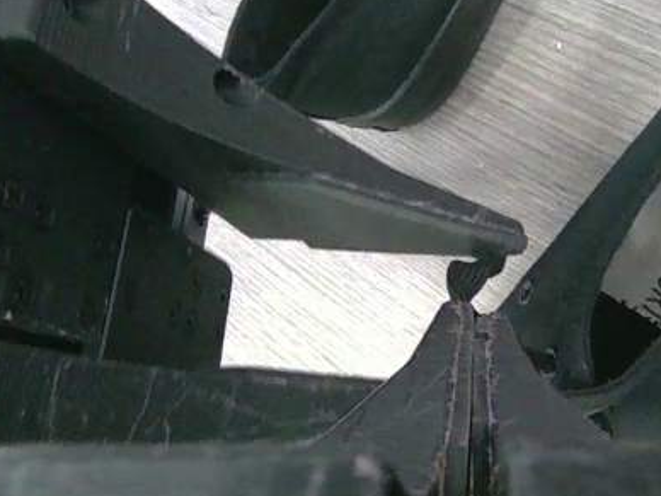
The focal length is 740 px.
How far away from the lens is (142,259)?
0.172 metres

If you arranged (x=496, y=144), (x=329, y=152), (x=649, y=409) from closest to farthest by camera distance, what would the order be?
(x=329, y=152) → (x=649, y=409) → (x=496, y=144)

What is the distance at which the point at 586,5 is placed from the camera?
0.243m

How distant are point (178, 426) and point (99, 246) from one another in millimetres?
43

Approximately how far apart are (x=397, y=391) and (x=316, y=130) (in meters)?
0.079

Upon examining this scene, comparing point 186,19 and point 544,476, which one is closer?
point 544,476

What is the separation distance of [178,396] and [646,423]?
122 millimetres

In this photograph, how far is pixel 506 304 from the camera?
0.233 meters

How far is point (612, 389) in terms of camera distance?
177mm

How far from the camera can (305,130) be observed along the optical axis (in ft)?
0.527

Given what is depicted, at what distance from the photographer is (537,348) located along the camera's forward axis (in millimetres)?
205

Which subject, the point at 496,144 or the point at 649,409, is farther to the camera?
the point at 496,144

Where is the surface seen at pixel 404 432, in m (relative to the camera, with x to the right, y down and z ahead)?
(0.008, 0.020, 0.082)

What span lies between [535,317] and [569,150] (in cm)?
7.3

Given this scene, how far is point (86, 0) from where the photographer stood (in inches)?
5.33

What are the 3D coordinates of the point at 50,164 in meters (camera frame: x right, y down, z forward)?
(-0.049, -0.015, 0.146)

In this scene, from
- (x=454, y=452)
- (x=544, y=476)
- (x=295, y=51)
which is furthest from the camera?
(x=295, y=51)

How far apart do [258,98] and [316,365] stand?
0.204m

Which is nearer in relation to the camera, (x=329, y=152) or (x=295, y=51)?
(x=329, y=152)

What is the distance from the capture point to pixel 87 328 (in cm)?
15.6

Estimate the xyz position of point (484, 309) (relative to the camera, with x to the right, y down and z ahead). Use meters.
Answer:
(0.059, 0.024, 0.278)

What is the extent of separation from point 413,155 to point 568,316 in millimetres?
122

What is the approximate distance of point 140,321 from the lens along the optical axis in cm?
17.1
